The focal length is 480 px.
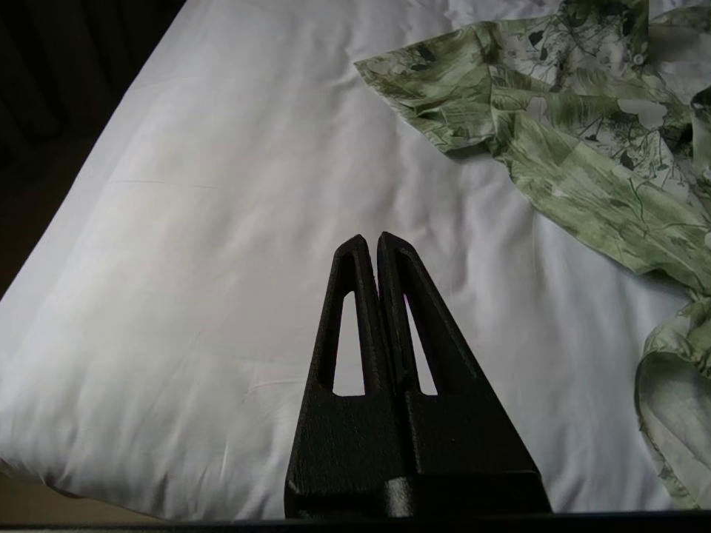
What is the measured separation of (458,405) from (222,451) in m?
0.213

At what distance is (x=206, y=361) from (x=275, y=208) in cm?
13.8

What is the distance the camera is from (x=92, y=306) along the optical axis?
29.0 cm

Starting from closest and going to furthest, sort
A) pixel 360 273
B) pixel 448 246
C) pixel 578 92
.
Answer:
pixel 360 273 < pixel 448 246 < pixel 578 92

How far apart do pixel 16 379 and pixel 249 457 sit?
143 millimetres

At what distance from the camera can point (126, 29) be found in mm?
1378

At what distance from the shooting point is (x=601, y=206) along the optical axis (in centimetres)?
40.5

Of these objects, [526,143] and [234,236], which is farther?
[526,143]

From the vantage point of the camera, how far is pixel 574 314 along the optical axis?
0.361 m

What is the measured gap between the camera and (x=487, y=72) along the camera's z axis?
53.4 centimetres

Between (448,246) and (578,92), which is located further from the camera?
(578,92)

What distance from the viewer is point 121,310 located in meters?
0.291

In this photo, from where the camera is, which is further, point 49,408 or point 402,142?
point 402,142

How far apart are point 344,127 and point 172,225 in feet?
0.656

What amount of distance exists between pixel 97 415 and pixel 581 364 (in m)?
0.312

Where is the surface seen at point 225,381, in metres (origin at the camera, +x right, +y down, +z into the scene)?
(-0.078, 0.068, 0.277)

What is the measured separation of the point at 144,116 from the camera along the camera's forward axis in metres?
0.407

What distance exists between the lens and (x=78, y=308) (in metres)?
0.288

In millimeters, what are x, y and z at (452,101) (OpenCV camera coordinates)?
(101, -175, 509)

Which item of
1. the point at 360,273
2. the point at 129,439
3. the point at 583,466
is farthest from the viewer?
the point at 583,466

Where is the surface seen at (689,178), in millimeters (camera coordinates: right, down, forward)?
(315, -84, 466)

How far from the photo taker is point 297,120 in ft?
1.475

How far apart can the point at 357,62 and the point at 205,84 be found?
0.178 m
